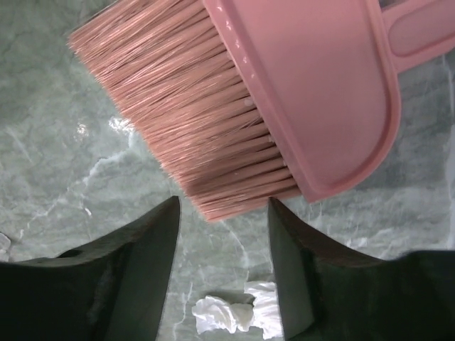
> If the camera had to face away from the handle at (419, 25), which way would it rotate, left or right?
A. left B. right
A.
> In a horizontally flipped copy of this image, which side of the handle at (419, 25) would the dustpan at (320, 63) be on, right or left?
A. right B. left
A.
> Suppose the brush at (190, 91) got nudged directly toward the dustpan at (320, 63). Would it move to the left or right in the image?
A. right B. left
A.
